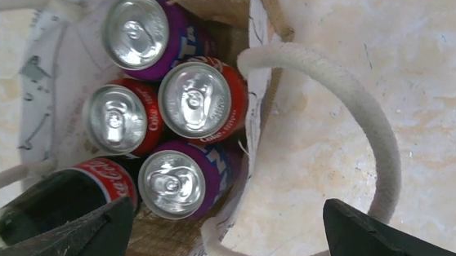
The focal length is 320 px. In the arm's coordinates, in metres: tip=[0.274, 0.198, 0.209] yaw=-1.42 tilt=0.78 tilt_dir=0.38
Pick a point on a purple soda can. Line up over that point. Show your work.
Purple soda can: pixel (150, 35)
Where the gripper would land: (272, 158)
Error right in the picture ≈ -0.076 m
Error up in the picture ≈ 0.100 m
Picture right, in the arm's axes = (cos(yaw), sin(yaw)) = (cos(-1.42), sin(-1.42)) = (0.150, -0.989)
Picture up, in the arm's axes = (-sin(yaw), cos(yaw)) = (0.989, 0.150)
Move = error right × picture right + error up × picture up = -0.076 × (0.150, -0.989) + 0.100 × (0.989, 0.150) = (0.088, 0.090) m
Target = tip + move = (0.274, 0.198) + (0.088, 0.090) = (0.362, 0.288) m
Distance to move = √(0.088² + 0.090²) = 0.126 m
Already lined up (within 0.02 m)? 0.126 ≥ 0.02, so no
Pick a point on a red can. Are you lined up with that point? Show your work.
Red can: pixel (121, 116)
Where the gripper would land: (272, 158)
Error right in the picture ≈ -0.102 m
Error up in the picture ≈ 0.041 m
Picture right, in the arm's axes = (cos(yaw), sin(yaw)) = (cos(-1.42), sin(-1.42)) = (0.150, -0.989)
Picture up, in the arm's axes = (-sin(yaw), cos(yaw)) = (0.989, 0.150)
Move = error right × picture right + error up × picture up = -0.102 × (0.150, -0.989) + 0.041 × (0.989, 0.150) = (0.025, 0.107) m
Target = tip + move = (0.274, 0.198) + (0.025, 0.107) = (0.299, 0.305) m
Distance to move = √(0.025² + 0.107²) = 0.110 m
Lined up (within 0.02 m)? 0.110 ≥ 0.02, so no
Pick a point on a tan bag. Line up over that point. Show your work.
Tan bag: pixel (163, 253)
Where the gripper would land: (272, 158)
Error right in the picture ≈ -0.066 m
Error up in the picture ≈ -0.060 m
Picture right, in the arm's axes = (cos(yaw), sin(yaw)) = (cos(-1.42), sin(-1.42)) = (0.150, -0.989)
Picture up, in the arm's axes = (-sin(yaw), cos(yaw)) = (0.989, 0.150)
Move = error right × picture right + error up × picture up = -0.066 × (0.150, -0.989) + (-0.060) × (0.989, 0.150) = (-0.069, 0.056) m
Target = tip + move = (0.274, 0.198) + (-0.069, 0.056) = (0.205, 0.254) m
Distance to move = √((-0.069)² + 0.056²) = 0.089 m
Already lined up (within 0.02 m)? 0.089 ≥ 0.02, so no
